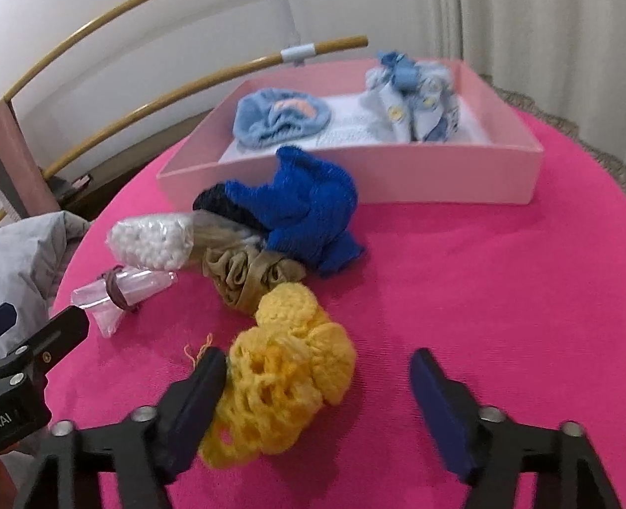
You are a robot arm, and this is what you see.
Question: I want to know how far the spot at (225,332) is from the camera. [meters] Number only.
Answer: 0.162

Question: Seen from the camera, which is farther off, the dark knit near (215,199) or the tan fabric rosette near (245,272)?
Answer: dark knit

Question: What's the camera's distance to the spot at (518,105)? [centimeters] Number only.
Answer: 89.0

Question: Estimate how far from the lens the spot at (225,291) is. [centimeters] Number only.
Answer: 15.8

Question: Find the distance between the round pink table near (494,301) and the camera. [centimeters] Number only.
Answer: 14.0

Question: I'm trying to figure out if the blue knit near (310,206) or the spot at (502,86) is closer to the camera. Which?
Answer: blue knit near (310,206)

